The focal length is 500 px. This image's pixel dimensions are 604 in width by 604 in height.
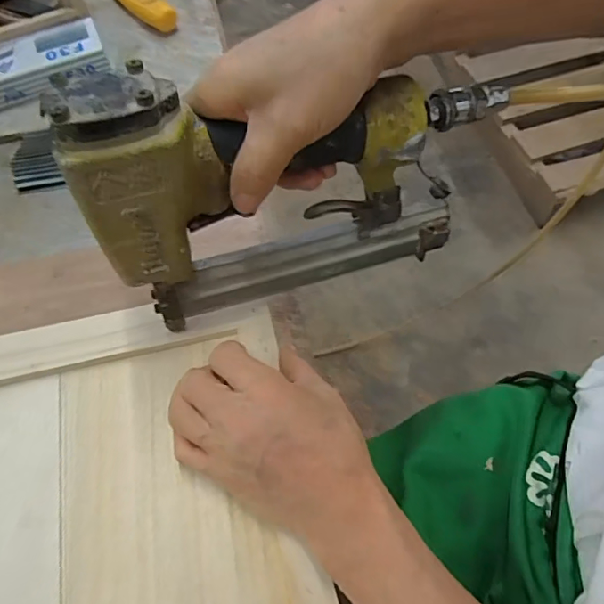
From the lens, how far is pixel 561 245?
3.868ft

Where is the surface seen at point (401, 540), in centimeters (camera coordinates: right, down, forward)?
(4.8, 11.6, 24.5)

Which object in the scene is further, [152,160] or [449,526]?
[449,526]

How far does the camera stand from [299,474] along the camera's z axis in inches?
10.36

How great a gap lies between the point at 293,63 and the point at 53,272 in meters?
0.280

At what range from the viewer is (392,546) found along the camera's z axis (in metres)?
0.243

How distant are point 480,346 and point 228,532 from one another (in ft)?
2.959

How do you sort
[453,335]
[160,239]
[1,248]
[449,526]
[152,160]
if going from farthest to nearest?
[453,335] > [1,248] > [449,526] > [160,239] > [152,160]

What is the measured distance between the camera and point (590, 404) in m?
0.301

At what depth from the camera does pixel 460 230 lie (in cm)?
125.5

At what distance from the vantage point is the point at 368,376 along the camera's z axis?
3.450ft

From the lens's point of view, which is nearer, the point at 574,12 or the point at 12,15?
the point at 574,12

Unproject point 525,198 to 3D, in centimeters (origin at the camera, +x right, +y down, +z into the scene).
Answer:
(55.3, -25.7, 125.7)

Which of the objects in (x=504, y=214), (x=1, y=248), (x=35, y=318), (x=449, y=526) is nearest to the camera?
(x=449, y=526)

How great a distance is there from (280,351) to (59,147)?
0.589ft

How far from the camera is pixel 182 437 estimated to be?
11.60 inches

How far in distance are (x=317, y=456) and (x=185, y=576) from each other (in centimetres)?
10.9

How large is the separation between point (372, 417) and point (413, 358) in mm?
154

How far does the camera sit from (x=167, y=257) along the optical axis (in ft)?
0.898

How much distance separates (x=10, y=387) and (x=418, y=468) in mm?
285

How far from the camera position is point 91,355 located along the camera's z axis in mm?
348

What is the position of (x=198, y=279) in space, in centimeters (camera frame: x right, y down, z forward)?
(-6.6, -1.4, 32.0)
